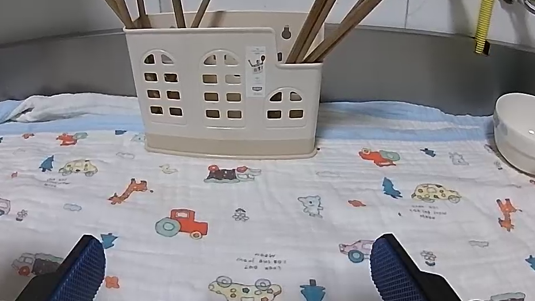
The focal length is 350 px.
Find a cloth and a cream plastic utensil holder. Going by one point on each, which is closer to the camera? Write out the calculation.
Cloth: at (240, 271), depth ≈ 25.2 cm
Cream plastic utensil holder: at (214, 87), depth ≈ 33.7 cm
Compare the depths: 25.2 < 33.7
Closer to the camera: cloth
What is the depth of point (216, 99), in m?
0.345
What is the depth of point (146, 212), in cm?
31.0
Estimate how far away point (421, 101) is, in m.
0.453
